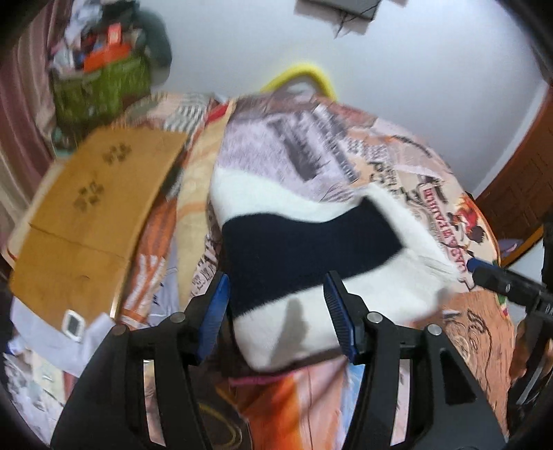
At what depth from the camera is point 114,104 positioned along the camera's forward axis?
2.398 feet

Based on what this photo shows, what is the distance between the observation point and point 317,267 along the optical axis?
191 mm

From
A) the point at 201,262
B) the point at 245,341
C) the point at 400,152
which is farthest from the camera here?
the point at 400,152

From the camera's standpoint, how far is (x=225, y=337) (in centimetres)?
19.1

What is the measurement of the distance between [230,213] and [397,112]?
1503 mm

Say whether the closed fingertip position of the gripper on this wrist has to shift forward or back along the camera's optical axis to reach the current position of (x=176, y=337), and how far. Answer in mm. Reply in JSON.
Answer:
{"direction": "back", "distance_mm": 68}

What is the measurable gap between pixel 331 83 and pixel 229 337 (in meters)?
1.38

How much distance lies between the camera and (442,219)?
44.7 centimetres

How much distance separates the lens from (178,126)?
0.53 metres

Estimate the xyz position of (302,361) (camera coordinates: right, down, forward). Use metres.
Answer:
(0.026, 0.145, 0.188)

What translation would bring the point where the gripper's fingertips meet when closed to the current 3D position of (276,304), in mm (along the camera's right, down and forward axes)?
(-1, 30, 30)

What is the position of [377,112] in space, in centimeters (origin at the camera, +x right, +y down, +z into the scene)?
(68.4, -75.7, 119.3)

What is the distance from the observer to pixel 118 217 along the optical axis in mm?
303

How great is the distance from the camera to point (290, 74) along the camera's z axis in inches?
40.57

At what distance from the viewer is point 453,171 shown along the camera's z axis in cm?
149.3

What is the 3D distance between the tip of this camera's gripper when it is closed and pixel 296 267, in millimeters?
61

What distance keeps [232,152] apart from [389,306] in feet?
1.22

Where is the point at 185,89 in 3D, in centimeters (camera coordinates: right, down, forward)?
(-61.0, -88.0, 110.0)

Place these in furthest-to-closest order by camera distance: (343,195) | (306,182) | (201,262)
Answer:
(306,182) > (343,195) > (201,262)

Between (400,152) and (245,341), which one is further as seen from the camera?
(400,152)

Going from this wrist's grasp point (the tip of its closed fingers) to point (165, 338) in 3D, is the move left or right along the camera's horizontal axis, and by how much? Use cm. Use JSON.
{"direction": "left", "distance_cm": 4.0}

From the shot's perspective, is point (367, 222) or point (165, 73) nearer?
point (367, 222)

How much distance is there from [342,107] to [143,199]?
1.851 ft

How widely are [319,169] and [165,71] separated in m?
1.28

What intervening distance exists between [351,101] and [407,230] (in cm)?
129.0

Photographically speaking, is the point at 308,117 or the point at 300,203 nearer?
the point at 300,203

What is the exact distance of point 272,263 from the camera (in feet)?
0.62
